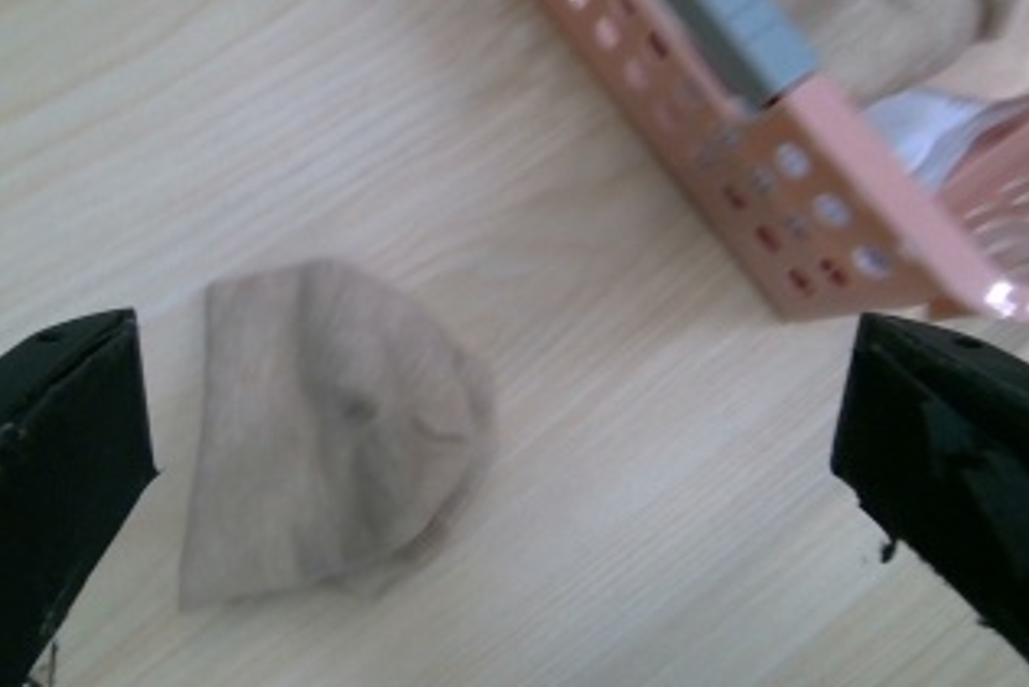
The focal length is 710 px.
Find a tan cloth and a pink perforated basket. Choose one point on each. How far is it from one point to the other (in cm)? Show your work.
Tan cloth: pixel (346, 418), depth ≈ 19.8 cm
Pink perforated basket: pixel (845, 239), depth ≈ 16.9 cm
Offset across the image ≈ 13.2 cm
Depth offset = 19.8 − 16.9 = 2.9 cm
Total distance = √(offset across the image² + depth offset²) = √(13.2² + 2.9²) = 13.5 cm
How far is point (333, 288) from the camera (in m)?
0.212
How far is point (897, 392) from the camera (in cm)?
7.8
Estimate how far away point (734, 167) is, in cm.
19.2
